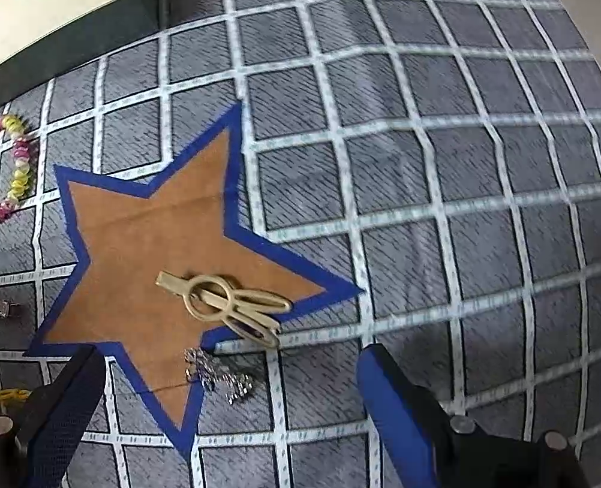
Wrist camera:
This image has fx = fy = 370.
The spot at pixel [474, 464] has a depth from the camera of 0.06 m.
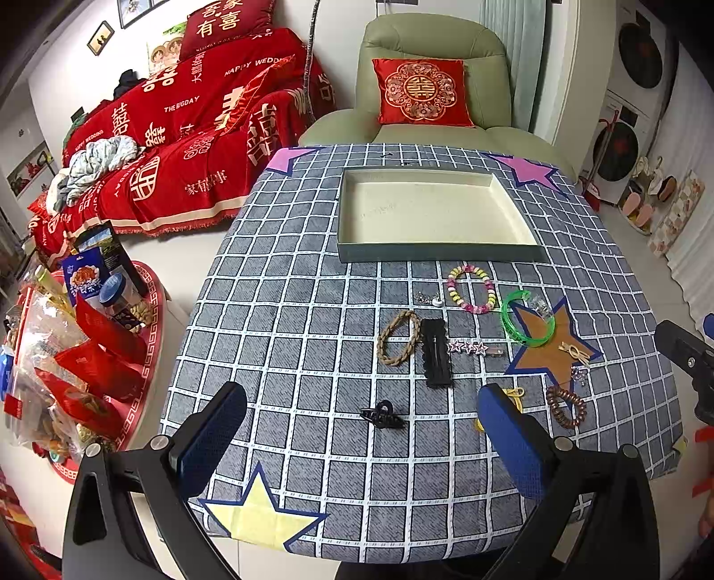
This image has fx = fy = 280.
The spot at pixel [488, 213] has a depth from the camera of 0.42 m.
